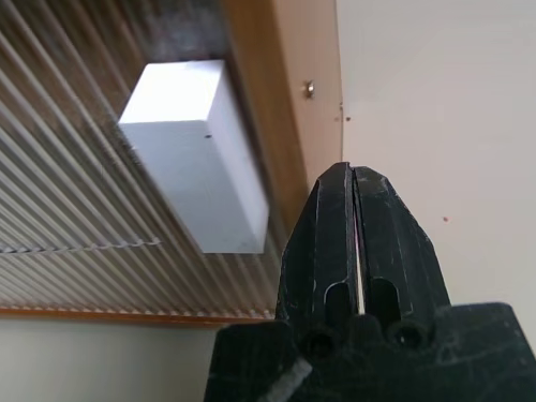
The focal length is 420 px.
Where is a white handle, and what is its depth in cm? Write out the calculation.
Location: (196, 154)
Opposite edges: (151, 176), (249, 144)
Size in pixels = √((249 − 151)² + (176 − 144)²) = 103 px
Real size ≈ 2.1 cm
Depth = focal length × real size / size in pixels = 420 × 2.1 / 103 = 8.6 cm
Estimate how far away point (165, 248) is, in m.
0.132
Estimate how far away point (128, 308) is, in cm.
18.0
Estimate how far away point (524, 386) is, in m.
0.054
